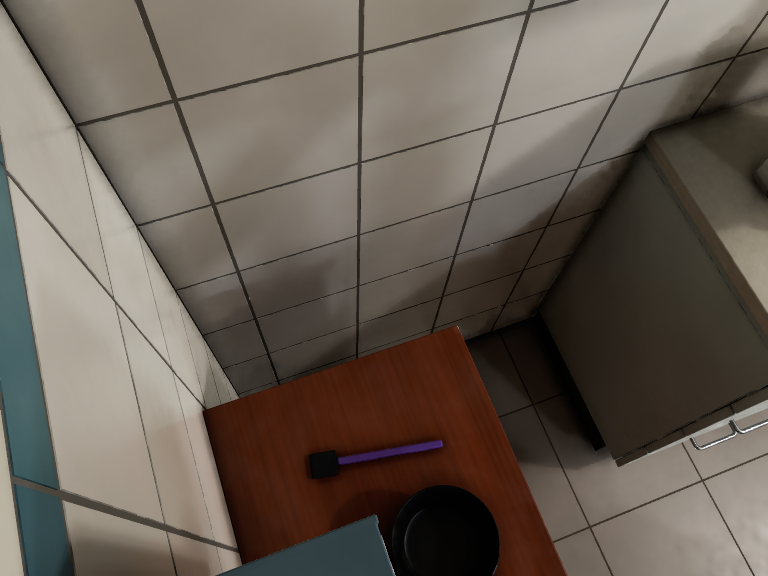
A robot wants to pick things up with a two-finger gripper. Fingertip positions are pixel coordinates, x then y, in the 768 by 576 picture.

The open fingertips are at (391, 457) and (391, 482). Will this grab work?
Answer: No

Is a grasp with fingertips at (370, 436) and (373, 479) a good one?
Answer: Yes

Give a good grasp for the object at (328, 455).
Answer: [[374, 444], [378, 468]]

